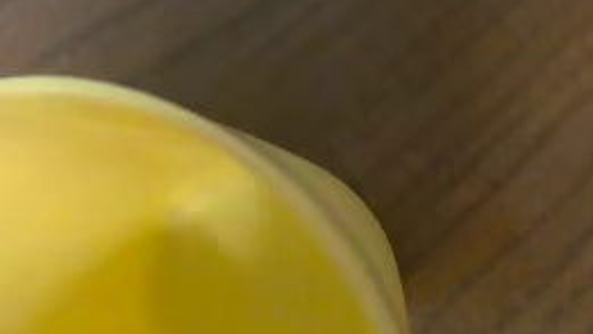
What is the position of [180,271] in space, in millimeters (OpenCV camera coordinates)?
(-23, 21, 151)

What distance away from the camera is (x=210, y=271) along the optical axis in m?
0.151

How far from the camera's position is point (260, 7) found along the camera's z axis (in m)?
0.169

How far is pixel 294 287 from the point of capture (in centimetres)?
14.7

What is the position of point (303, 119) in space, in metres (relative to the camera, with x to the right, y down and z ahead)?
(0.002, -0.010, 0.163)

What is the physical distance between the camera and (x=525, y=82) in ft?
0.496

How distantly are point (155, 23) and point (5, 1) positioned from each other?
1.59 inches

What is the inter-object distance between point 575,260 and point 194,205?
7.8cm

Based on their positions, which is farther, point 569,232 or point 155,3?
point 155,3

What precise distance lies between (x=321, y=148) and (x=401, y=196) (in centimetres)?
2.0

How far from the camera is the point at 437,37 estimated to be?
15.7 centimetres

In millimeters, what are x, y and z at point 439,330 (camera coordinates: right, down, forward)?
(30, 34, 150)

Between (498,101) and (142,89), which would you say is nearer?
(498,101)

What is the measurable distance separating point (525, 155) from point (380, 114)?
0.105 feet

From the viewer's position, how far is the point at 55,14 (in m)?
0.182

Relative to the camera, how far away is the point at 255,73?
16.7 centimetres

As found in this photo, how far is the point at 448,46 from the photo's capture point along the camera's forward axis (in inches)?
6.16

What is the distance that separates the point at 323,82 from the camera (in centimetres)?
16.3

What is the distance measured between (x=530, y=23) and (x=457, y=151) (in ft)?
0.101

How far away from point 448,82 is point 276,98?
0.125 ft
